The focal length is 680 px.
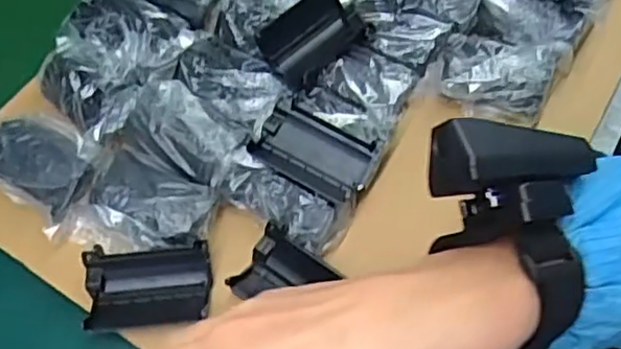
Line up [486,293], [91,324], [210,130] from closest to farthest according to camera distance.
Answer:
[486,293] < [91,324] < [210,130]

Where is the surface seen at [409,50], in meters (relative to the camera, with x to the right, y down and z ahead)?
(0.067, -0.084, 0.453)

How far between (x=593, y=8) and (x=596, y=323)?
24.7 centimetres

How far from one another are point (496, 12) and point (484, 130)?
0.205 metres

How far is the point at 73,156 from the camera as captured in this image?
0.419 m

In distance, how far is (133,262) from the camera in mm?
400

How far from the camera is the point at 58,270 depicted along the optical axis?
0.412m

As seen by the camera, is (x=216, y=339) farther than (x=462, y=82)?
No

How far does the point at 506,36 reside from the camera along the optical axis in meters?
0.451

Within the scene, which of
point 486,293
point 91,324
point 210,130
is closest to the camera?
point 486,293

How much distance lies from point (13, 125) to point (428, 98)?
26.6cm

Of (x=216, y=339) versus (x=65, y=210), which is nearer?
(x=216, y=339)

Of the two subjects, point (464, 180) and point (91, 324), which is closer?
point (464, 180)

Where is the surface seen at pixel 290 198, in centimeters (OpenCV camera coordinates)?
(-1.2, 1.4, 40.0)

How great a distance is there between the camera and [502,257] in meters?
0.281

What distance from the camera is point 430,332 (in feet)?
0.842

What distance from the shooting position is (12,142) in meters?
0.427

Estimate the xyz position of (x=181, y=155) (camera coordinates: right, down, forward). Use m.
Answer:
(-0.078, -0.012, 0.420)

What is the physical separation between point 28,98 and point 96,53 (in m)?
0.053

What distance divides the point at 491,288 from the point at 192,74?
0.834 feet

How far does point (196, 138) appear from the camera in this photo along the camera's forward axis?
422 millimetres

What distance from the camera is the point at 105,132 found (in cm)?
42.9

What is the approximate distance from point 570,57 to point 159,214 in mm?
287
